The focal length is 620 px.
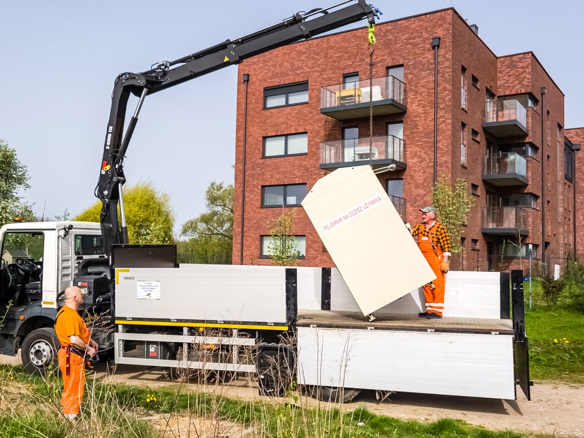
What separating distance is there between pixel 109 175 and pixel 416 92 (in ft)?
60.1

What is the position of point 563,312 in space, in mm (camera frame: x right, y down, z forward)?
(7386, 2549, 17443)

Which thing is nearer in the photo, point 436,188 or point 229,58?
point 229,58

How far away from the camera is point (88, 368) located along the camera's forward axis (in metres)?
9.78

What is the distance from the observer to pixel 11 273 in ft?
33.1

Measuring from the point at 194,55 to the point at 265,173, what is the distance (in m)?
18.2

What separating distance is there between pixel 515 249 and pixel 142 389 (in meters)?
27.5

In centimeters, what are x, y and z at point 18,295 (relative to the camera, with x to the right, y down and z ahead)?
(-453, 127, 1012)

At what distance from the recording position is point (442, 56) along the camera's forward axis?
1024 inches

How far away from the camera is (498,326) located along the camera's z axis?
25.2ft

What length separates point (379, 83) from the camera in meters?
26.5

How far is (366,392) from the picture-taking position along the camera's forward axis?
897cm

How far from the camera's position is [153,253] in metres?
9.62

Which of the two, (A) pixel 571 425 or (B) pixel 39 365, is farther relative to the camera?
(B) pixel 39 365

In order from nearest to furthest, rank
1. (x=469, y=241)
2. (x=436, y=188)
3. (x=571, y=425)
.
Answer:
(x=571, y=425) → (x=436, y=188) → (x=469, y=241)

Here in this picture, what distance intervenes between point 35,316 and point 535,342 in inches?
363

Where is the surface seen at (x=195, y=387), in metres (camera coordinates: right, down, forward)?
(-1.41, 2.44, 8.98)

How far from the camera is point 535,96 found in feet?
109

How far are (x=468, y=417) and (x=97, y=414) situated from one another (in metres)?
4.43

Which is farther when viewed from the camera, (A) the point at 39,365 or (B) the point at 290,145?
(B) the point at 290,145

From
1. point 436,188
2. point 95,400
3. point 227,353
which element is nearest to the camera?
point 95,400

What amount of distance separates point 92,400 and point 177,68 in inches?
293

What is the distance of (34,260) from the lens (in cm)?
1007
